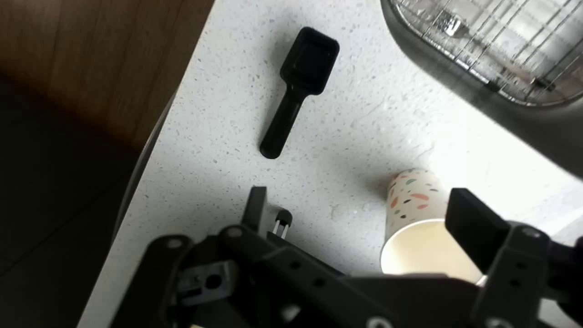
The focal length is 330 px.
### How big is the depth gap between the point at (46, 19) and the tabletop at (350, 141), in cm? Return JSON.
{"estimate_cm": 97.9}

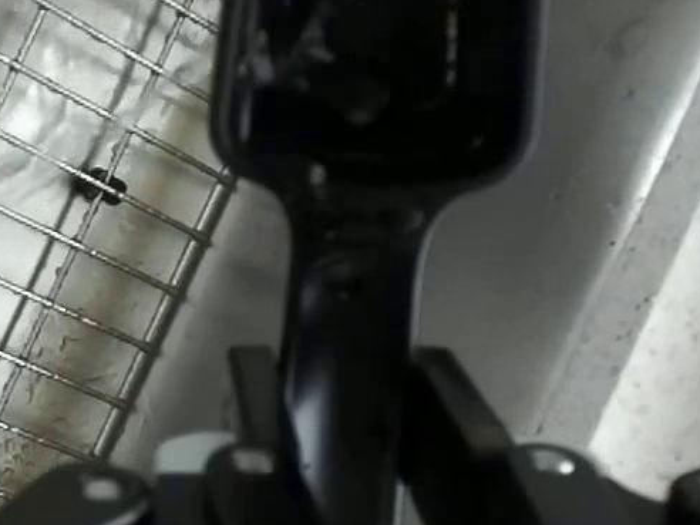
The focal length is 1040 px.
### How big is the depth gap between the point at (544, 419) and the black measuring cup at (383, 46), in cm? Return JSON.
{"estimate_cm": 13.3}

